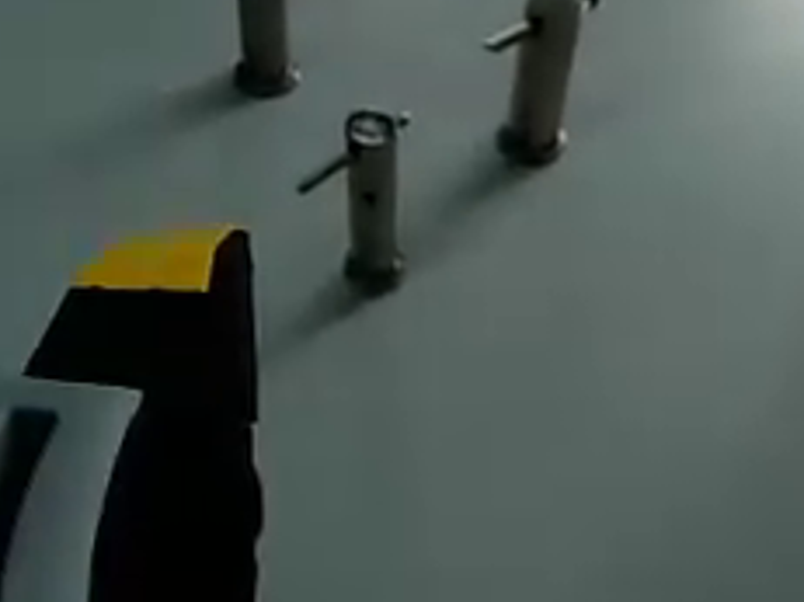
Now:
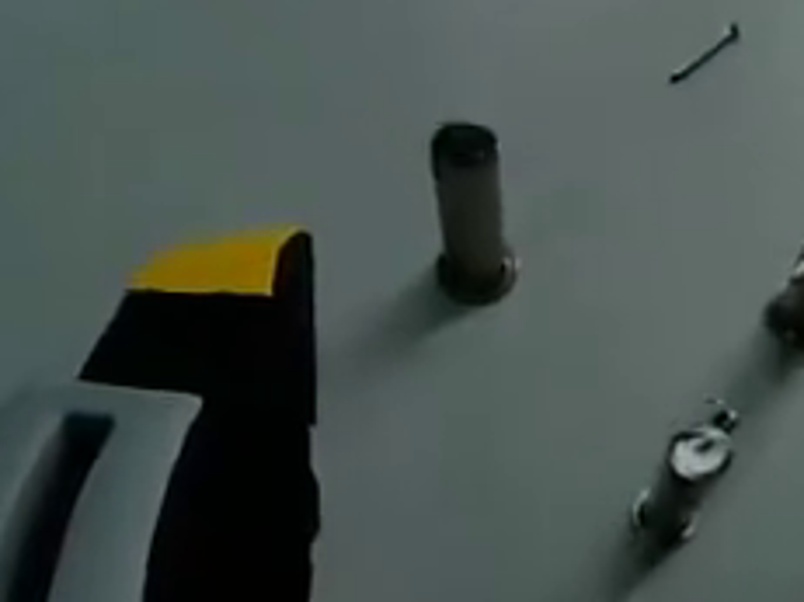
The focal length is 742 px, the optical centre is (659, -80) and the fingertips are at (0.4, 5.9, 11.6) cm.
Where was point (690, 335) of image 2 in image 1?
[429, 147]
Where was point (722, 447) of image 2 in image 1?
[391, 127]
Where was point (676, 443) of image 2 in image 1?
[353, 121]
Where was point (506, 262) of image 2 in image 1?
[293, 73]
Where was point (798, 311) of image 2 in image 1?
[518, 128]
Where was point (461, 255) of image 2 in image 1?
[252, 49]
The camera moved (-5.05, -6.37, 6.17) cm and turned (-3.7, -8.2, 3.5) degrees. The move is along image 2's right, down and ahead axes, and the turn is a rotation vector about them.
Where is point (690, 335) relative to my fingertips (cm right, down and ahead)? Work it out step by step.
Same point in image 1: (429, 147)
Lens distortion: too large to triangulate
Estimated depth ≈ 21.0 cm
Right of the camera ≈ 1.0 cm
Down from the camera ≈ 13.3 cm
Offset = (right, down, depth) - fingertips = (1.0, 13.3, 21.0) - (0.4, 5.9, 11.6) = (0.6, 7.4, 9.4) cm
Would the fingertips close on that exact spot? no
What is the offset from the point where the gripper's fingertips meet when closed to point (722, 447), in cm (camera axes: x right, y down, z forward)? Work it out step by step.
Same point in image 1: (391, 127)
Lens distortion: too large to triangulate
Estimated depth ≈ 12.4 cm
Right of the camera ≈ 1.3 cm
Down from the camera ≈ 10.9 cm
Offset = (right, down, depth) - fingertips = (1.3, 10.9, 12.4) - (0.4, 5.9, 11.6) = (0.9, 5.0, 0.8) cm
Would the fingertips close on that exact spot? no
